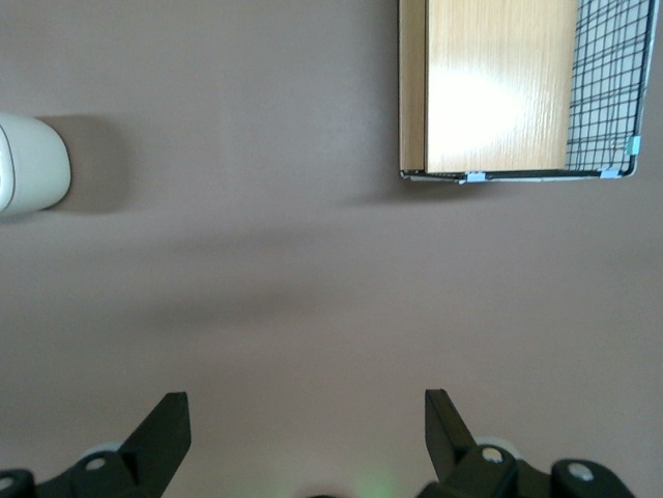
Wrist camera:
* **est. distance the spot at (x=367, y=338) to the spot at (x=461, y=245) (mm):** 207
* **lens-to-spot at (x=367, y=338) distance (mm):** 636
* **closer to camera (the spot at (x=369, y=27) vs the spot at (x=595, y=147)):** spot at (x=595, y=147)
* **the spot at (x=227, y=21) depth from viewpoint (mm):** 542
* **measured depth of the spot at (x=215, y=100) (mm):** 560
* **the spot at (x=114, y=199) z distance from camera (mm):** 581
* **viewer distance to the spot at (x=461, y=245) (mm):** 614
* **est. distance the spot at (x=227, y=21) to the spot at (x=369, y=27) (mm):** 195
